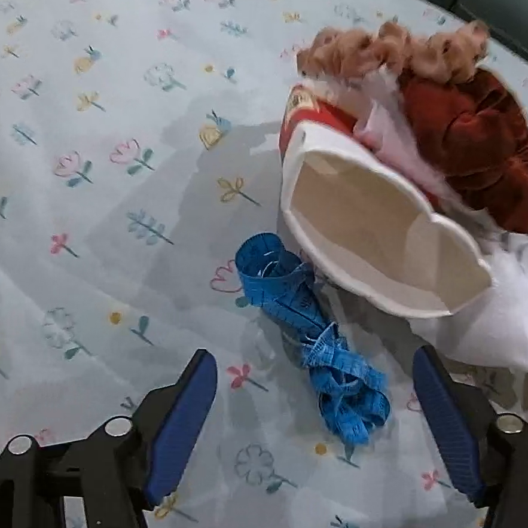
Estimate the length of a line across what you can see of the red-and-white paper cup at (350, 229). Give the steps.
Real size ≈ 3.4 cm
Edge pixels: (315, 267), (403, 176)
Apparent size = √((403 − 315)² + (267 − 176)²) = 127 px
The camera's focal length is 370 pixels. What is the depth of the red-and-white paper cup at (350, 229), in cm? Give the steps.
Depth = focal length × real size ÷ apparent size = 370 × 3.4 ÷ 127 = 9.9 cm
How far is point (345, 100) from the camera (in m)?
0.123
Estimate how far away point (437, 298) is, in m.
0.124
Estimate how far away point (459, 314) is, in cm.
13.3
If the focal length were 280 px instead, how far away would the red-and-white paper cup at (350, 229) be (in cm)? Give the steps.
Depth = focal length × real size ÷ apparent size = 280 × 3.4 ÷ 127 = 7.5 cm
